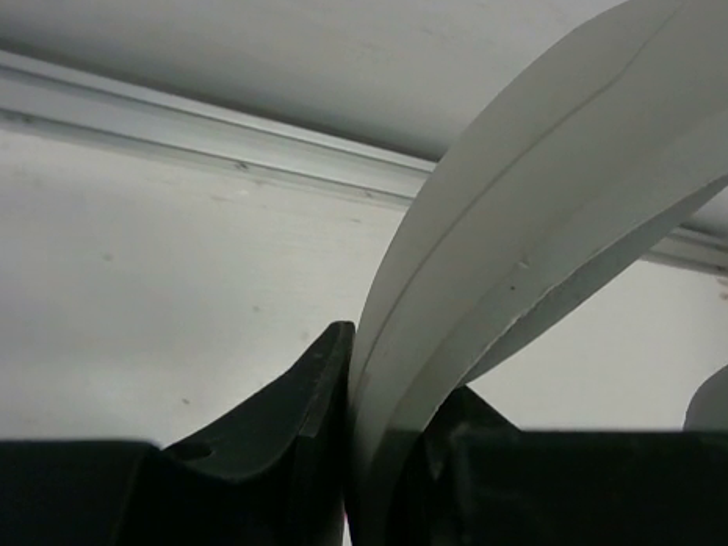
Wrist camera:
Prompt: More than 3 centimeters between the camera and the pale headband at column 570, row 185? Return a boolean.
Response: true

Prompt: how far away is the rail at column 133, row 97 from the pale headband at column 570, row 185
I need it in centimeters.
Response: 44.1 centimeters

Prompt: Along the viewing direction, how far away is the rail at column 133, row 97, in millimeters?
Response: 451 millimeters

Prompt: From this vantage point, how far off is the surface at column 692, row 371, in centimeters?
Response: 71.2 centimeters

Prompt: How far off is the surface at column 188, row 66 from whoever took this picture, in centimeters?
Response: 45.6 centimeters

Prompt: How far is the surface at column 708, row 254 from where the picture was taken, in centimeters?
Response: 78.8 centimeters

